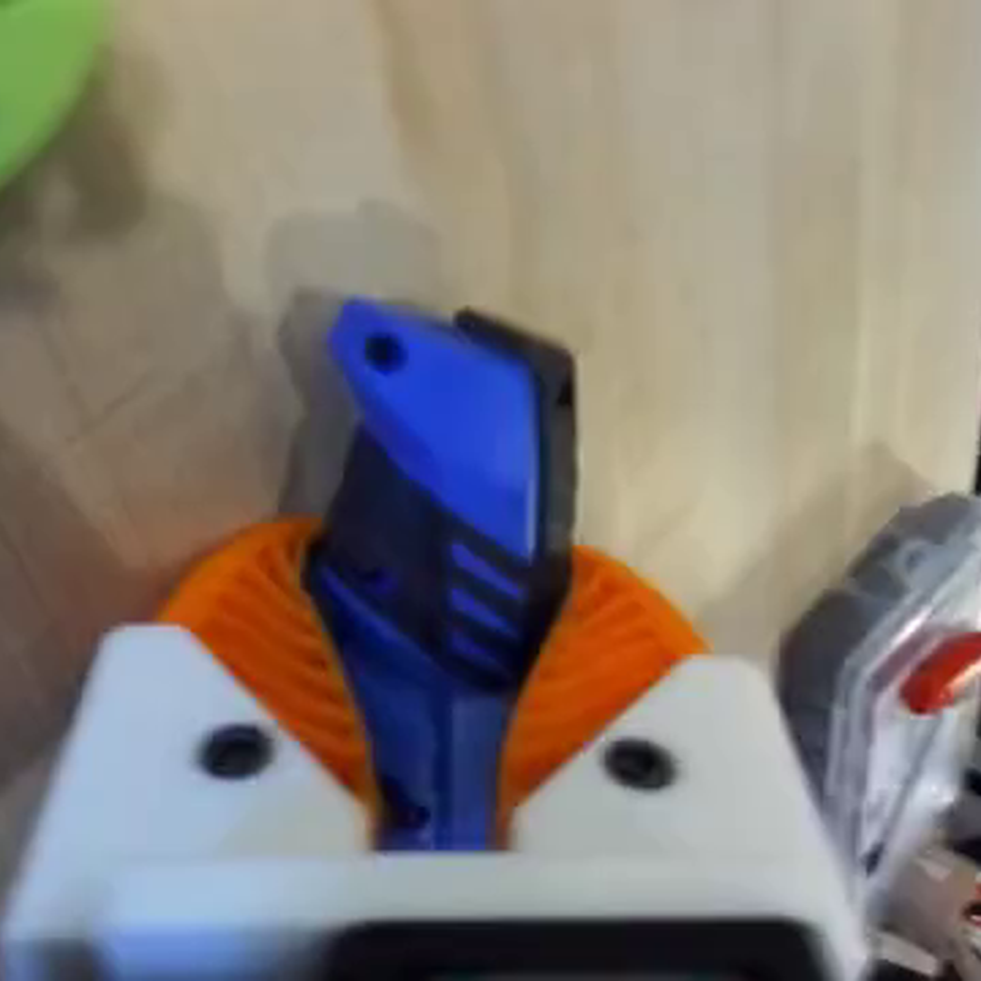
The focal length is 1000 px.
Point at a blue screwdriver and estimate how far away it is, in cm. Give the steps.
Location: (442, 505)
Endpoints: (308, 568), (566, 590)
Size in pixels = √((566 - 308)² + (590 - 568)²) = 259 px
Real size ≈ 4.7 cm
Distance from the camera = focal length × real size / size in pixels = 1000 × 4.7 / 259 = 18.1 cm
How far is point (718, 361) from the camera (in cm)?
28.6
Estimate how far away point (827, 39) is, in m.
0.266
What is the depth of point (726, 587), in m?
0.342
